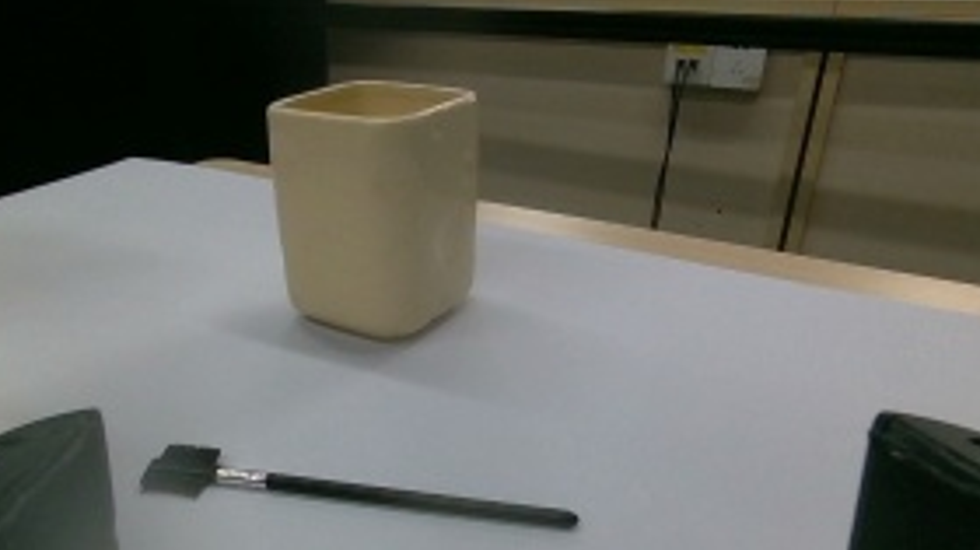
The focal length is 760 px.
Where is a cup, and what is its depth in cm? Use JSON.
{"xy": [372, 141], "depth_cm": 32.9}
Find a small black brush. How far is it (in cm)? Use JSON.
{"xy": [183, 471], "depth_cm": 29.4}
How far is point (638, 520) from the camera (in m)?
0.269
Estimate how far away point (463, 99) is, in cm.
36.3
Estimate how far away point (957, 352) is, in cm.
36.6
